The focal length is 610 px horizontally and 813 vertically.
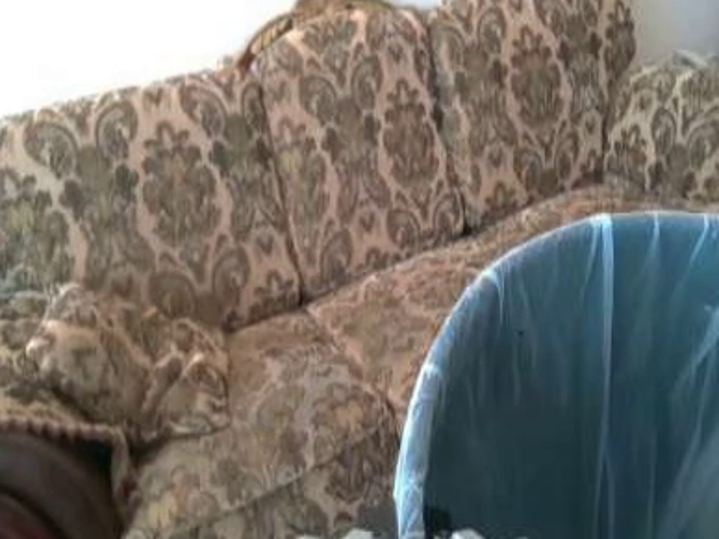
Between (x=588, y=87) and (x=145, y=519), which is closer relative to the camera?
(x=145, y=519)

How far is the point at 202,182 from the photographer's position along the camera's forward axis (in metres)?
1.593

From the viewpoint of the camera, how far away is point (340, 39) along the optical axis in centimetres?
174.2

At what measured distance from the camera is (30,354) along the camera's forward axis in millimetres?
1114

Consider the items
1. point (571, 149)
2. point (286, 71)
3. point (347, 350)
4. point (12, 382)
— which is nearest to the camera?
point (12, 382)

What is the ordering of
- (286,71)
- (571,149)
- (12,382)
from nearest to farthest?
1. (12,382)
2. (286,71)
3. (571,149)

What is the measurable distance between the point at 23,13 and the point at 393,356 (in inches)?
48.35

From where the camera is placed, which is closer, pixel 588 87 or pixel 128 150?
pixel 128 150

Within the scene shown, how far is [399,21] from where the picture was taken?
5.940 ft

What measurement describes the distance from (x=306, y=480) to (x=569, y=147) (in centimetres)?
129.5

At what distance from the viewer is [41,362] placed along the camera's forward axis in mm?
1108

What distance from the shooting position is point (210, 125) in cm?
160.1

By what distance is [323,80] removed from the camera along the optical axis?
171.8 cm

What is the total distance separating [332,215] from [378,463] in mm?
700

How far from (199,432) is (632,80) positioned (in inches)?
64.16

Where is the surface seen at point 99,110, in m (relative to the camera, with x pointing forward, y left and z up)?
(1.516, 0.641, 0.293)

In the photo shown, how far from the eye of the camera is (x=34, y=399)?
105.3 centimetres

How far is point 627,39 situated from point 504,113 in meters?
0.516

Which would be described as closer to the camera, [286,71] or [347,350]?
[347,350]

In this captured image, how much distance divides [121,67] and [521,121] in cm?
120.2

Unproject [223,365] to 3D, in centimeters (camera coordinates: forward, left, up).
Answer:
(137.0, 31.0, -16.5)

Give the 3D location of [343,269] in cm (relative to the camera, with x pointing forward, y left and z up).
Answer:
(173.2, 4.5, -0.1)

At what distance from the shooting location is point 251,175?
1.650 metres
